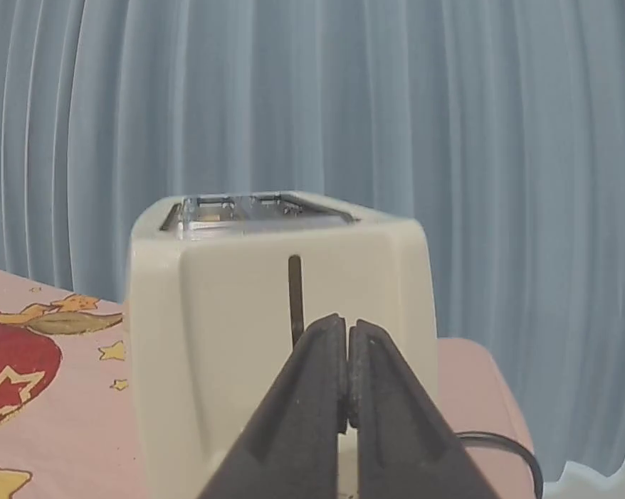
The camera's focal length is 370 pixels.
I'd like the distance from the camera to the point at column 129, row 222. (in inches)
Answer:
39.0 inches.
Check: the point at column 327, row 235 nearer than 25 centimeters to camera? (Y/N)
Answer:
Y.
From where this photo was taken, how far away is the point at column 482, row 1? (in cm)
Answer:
62.7 centimeters.
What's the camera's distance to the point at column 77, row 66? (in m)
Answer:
0.906 meters.
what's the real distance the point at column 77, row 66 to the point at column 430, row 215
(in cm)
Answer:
105.9 centimeters.
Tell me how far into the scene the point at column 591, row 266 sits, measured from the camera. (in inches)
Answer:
30.0 inches.
